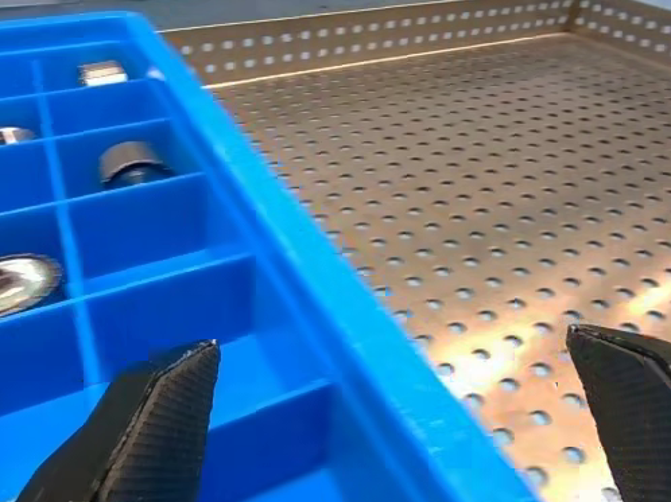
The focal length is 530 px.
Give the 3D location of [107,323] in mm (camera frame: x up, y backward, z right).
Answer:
(-21, -150, -64)

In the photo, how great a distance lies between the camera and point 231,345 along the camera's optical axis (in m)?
0.177

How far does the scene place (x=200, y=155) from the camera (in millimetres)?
191

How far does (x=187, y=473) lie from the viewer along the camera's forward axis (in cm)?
8.3

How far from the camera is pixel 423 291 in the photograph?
0.226m

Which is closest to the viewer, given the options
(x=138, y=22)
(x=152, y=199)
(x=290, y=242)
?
(x=290, y=242)

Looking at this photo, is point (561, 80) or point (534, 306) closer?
point (534, 306)

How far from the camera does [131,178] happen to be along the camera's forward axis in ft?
0.639

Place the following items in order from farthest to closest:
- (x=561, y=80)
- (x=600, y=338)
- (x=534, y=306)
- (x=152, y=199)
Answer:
(x=561, y=80), (x=534, y=306), (x=152, y=199), (x=600, y=338)

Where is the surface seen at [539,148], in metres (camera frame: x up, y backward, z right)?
(0.063, -0.332, 0.126)

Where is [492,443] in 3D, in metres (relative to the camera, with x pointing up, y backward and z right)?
(-0.036, -0.098, 0.029)

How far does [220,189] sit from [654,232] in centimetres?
22.1

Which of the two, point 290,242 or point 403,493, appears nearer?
point 403,493

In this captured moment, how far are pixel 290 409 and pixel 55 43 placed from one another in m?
0.226

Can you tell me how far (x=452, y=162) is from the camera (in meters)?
0.313

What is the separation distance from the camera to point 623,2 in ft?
1.527

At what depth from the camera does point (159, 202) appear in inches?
7.29

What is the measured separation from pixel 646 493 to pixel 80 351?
0.466ft

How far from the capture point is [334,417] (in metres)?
0.130

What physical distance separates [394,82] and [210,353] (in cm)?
34.3

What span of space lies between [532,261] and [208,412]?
19.1 centimetres

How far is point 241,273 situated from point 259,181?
29mm

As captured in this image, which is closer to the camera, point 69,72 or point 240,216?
point 240,216
